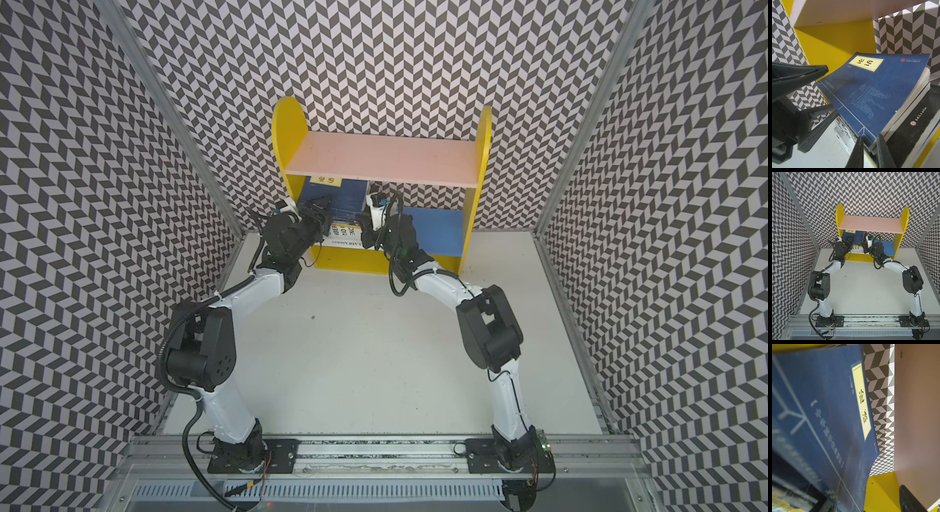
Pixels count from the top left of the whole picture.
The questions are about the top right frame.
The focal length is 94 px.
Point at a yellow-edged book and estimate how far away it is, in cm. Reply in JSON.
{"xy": [932, 137], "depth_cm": 13.1}
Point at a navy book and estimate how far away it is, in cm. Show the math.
Position in the image: (876, 87)
Opposite edges: (840, 115), (915, 54)
Size in pixels = √((915 - 840)² + (115 - 54)²) = 97 px
Physical size ≈ 14.9 cm
Distance from the camera = focal length · physical size / size in pixels = 94 · 14.9 / 97 = 14.4 cm
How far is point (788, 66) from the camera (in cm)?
11.5
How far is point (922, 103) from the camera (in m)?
0.13
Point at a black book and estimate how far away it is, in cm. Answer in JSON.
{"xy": [918, 116], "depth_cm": 12.3}
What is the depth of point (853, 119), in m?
0.11
